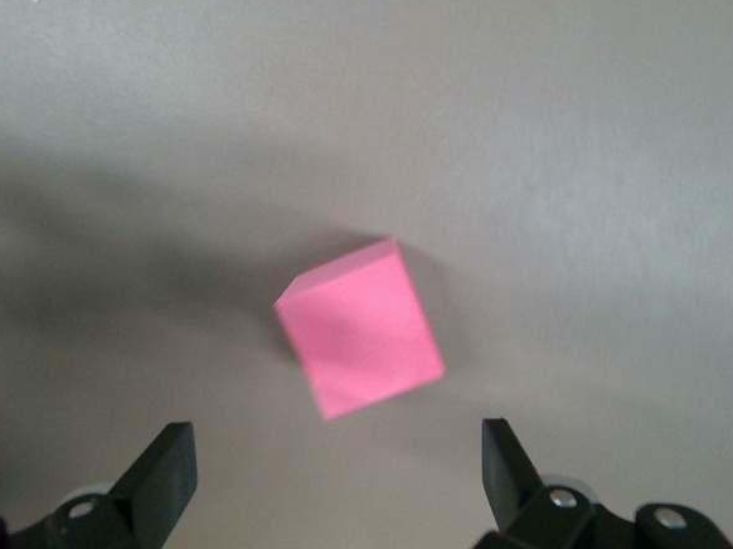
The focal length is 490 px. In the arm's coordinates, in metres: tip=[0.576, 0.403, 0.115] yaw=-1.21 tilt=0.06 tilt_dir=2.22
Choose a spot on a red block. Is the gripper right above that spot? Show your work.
Red block: at (360, 329)
Going straight down, the gripper lands at: (354, 364)
Error right in the image ≈ 0.003 m
Error up in the image ≈ 0.017 m
Image right, in the arm's axes = (cos(yaw), sin(yaw)) = (cos(-1.21), sin(-1.21)) = (0.353, -0.936)
Image up, in the arm's axes = (-sin(yaw), cos(yaw)) = (0.936, 0.353)
Move = error right · image right + error up · image up = 0.003 · (0.353, -0.936) + 0.017 · (0.936, 0.353) = (0.017, 0.003) m
Target = tip + move = (0.576, 0.403) + (0.017, 0.003) = (0.593, 0.406) m
Distance to move = √(0.017² + 0.003²) = 0.017 m
Lined up (within 0.02 m)? 0.017 < 0.02, so yes
